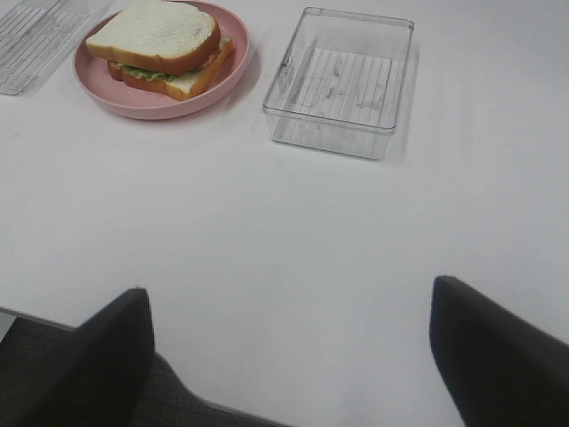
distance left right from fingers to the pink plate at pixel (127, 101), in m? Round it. left by 0.17 meters
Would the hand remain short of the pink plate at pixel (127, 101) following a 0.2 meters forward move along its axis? yes
